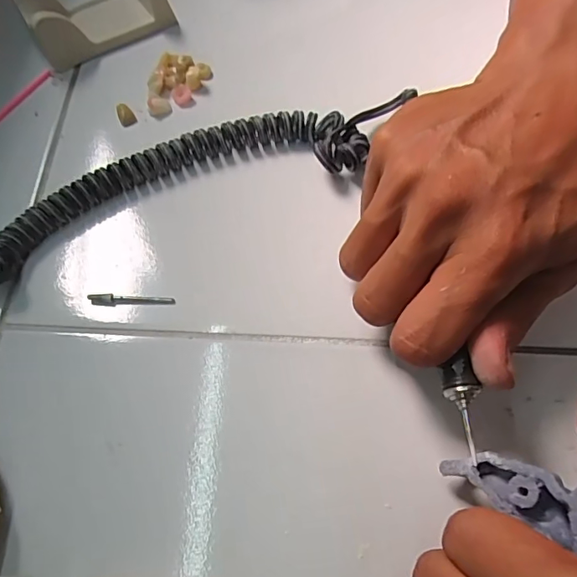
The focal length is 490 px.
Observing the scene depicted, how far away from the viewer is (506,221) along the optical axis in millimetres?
190

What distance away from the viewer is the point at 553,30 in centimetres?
23.6

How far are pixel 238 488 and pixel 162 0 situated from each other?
1.011 ft

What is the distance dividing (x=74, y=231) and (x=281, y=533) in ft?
0.640

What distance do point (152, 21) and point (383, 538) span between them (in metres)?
0.341

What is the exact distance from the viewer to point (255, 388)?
236mm

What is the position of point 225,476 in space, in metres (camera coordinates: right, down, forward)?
(-0.030, 0.088, 0.217)

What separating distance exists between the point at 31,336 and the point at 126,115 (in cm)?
14.7

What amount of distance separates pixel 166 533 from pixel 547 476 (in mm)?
154

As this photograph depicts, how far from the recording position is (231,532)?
20.3 cm

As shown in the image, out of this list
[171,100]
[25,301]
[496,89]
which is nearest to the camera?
[496,89]

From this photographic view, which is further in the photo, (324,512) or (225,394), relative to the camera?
(225,394)

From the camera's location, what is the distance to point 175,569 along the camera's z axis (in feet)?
0.637

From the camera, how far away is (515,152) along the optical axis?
0.662 ft

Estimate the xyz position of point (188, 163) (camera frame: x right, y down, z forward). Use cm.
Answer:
(-5.9, -7.0, 29.0)

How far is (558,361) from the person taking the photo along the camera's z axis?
9.47 inches

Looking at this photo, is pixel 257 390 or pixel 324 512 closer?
pixel 324 512

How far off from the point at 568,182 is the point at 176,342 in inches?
7.16

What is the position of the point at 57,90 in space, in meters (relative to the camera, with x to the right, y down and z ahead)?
(-0.153, -0.127, 0.326)

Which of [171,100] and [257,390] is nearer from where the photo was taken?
[257,390]

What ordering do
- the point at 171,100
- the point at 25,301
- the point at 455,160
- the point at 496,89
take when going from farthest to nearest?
the point at 171,100 > the point at 25,301 > the point at 496,89 > the point at 455,160

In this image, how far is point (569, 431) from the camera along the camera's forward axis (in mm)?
225

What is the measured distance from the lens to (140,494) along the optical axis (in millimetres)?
215
